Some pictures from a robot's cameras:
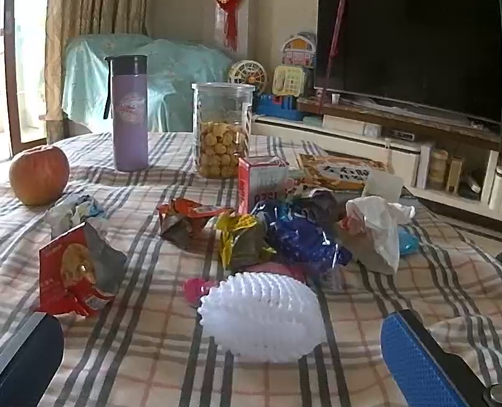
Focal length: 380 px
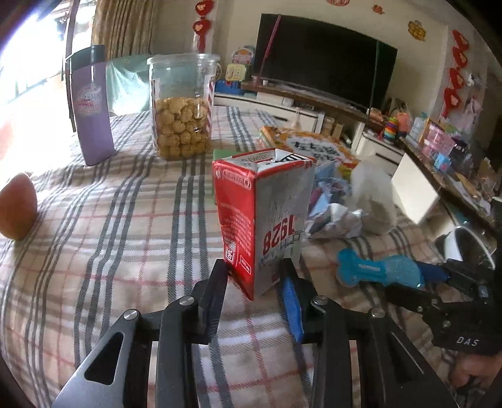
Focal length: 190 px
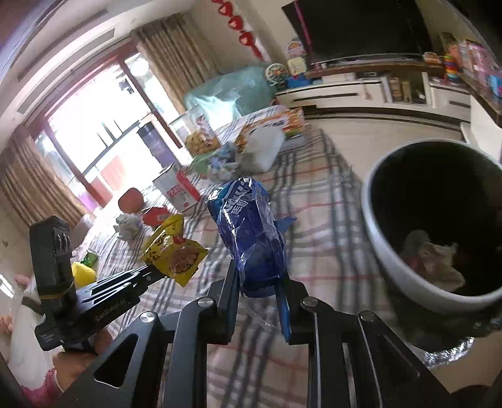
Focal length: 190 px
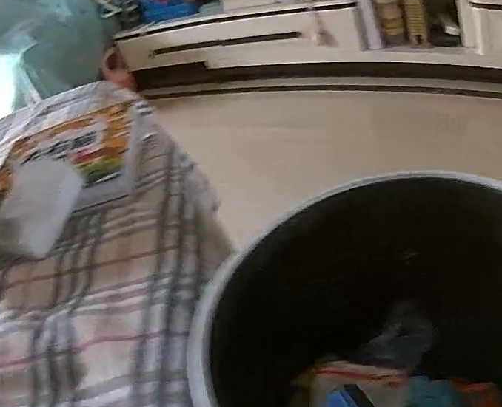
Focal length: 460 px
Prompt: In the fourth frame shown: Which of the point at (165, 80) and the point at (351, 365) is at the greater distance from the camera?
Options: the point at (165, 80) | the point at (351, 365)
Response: the point at (165, 80)

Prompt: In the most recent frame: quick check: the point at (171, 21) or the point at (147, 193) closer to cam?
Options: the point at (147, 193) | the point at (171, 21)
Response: the point at (147, 193)

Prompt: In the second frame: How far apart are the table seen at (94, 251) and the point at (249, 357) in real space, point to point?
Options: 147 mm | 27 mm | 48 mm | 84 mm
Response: 147 mm

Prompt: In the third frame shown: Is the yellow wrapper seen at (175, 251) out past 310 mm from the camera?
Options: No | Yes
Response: No

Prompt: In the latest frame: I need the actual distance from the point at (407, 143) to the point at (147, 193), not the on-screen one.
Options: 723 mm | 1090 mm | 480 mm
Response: 1090 mm

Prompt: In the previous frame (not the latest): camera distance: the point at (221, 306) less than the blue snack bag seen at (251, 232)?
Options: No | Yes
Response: Yes

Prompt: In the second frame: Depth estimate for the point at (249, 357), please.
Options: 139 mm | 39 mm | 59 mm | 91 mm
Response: 91 mm

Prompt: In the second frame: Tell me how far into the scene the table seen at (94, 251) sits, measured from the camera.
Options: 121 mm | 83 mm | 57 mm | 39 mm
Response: 121 mm

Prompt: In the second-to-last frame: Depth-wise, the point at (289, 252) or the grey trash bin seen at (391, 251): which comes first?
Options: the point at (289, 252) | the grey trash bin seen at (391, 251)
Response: the grey trash bin seen at (391, 251)

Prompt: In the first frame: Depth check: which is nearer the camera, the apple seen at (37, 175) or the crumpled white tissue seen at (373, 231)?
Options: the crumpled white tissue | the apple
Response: the crumpled white tissue

